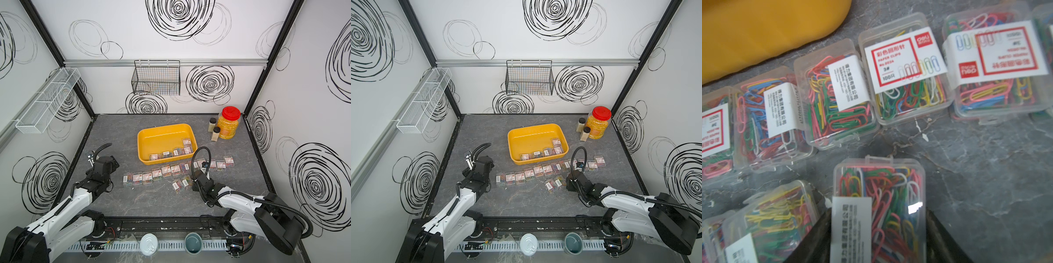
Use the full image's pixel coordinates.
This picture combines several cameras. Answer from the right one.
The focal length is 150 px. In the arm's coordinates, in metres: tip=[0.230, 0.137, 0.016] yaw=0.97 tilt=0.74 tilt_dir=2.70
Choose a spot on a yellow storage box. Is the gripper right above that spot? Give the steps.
Yellow storage box: at (739, 34)
Where the gripper would land: (878, 215)
Error right in the image: about -0.101 m
Error up in the image: about 0.117 m
Image right, in the arm's axes = (cos(yaw), sin(yaw)) = (cos(0.97), sin(0.97)) = (0.565, 0.825)
Image up, in the arm's axes = (-sin(yaw), cos(yaw)) = (-0.825, 0.565)
Move = error right * image right + error up * image up = -0.101 * (0.565, 0.825) + 0.117 * (-0.825, 0.565) = (-0.154, -0.017) m
New position = tip + move = (0.230, 0.137) + (-0.154, -0.017) = (0.076, 0.120) m
Distance to move = sqrt((-0.154)^2 + (-0.017)^2) = 0.155 m
Lined up (within 0.02 m)? 0.155 >= 0.02, so no
